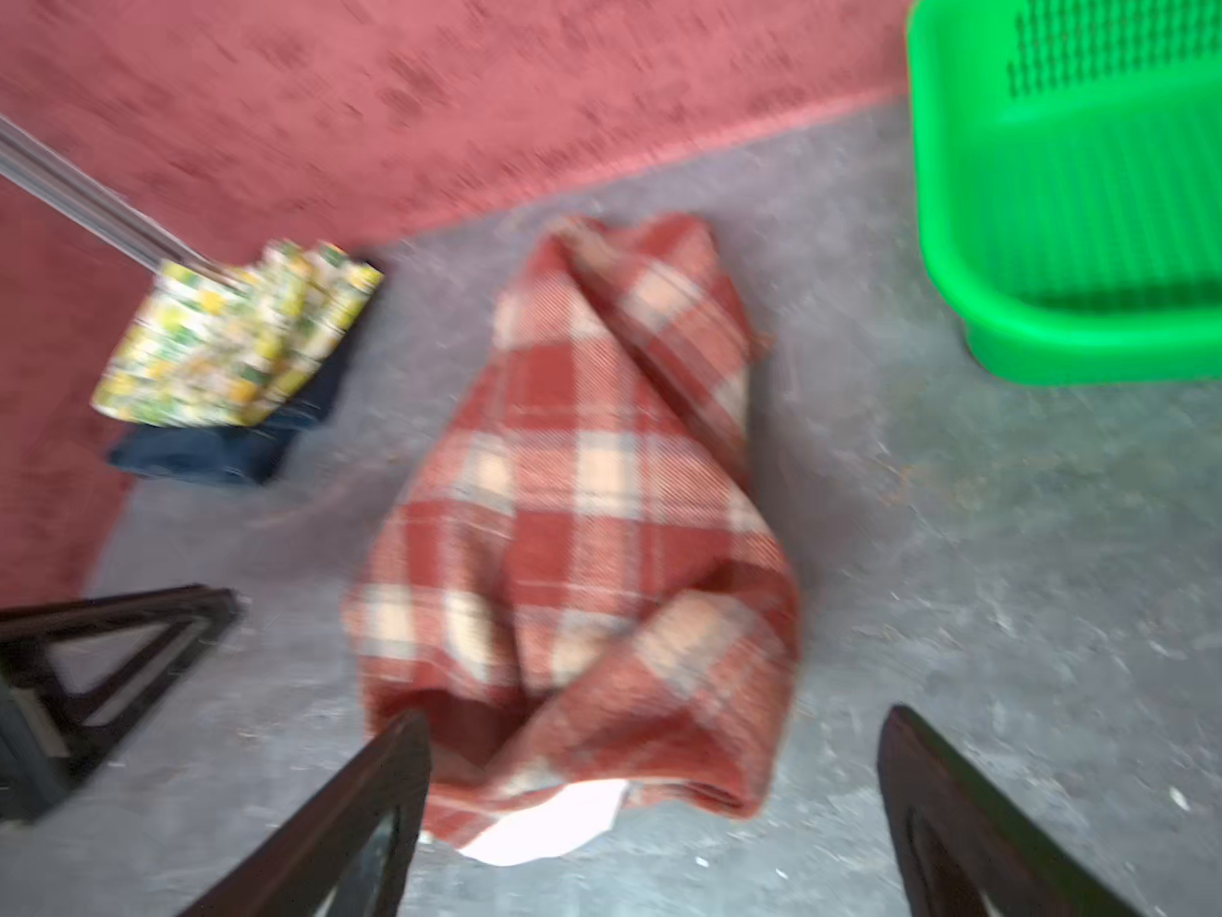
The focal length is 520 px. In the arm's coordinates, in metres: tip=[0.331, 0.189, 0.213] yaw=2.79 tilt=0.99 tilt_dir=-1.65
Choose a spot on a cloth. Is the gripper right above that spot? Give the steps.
Cloth: pixel (572, 609)
Going straight down, the gripper lands at: (761, 731)
Gap right in the picture: about -0.101 m
Gap up in the picture: about 0.054 m
Picture right, in the arm's axes = (cos(yaw), sin(yaw)) = (cos(2.79), sin(2.79)) = (-0.939, 0.344)
Picture up, in the arm's axes = (-sin(yaw), cos(yaw)) = (-0.344, -0.939)
Move = gap right * picture right + gap up * picture up = -0.101 * (-0.939, 0.344) + 0.054 * (-0.344, -0.939) = (0.076, -0.085) m
New position = tip + move = (0.331, 0.189) + (0.076, -0.085) = (0.407, 0.104) m
Length of the move = sqrt(0.076^2 + (-0.085)^2) = 0.114 m
Lined up (within 0.02 m)? 0.114 >= 0.02, so no
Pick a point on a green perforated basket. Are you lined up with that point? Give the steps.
Green perforated basket: pixel (1152, 147)
Going straight down, the gripper lands at: (761, 731)
Gap right in the picture: about 0.250 m
Gap up in the picture: about 0.290 m
Picture right, in the arm's axes = (cos(yaw), sin(yaw)) = (cos(2.79), sin(2.79)) = (-0.939, 0.344)
Picture up, in the arm's axes = (-sin(yaw), cos(yaw)) = (-0.344, -0.939)
Move = gap right * picture right + gap up * picture up = 0.250 * (-0.939, 0.344) + 0.290 * (-0.344, -0.939) = (-0.335, -0.186) m
New position = tip + move = (0.331, 0.189) + (-0.335, -0.186) = (-0.004, 0.003) m
Length of the move = sqrt((-0.335)^2 + (-0.186)^2) = 0.383 m
Lined up (within 0.02 m)? 0.383 >= 0.02, so no
